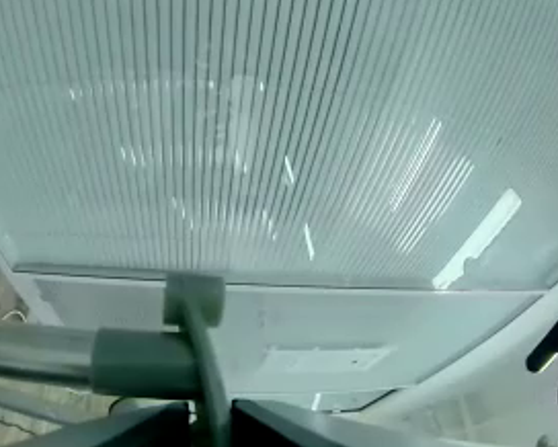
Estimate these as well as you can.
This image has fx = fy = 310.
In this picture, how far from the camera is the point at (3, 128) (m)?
0.512
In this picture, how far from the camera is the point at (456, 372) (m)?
2.308
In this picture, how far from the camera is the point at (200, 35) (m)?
0.511
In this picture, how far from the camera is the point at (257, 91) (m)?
0.607
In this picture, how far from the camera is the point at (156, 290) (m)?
0.989
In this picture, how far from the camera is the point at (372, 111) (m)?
0.679
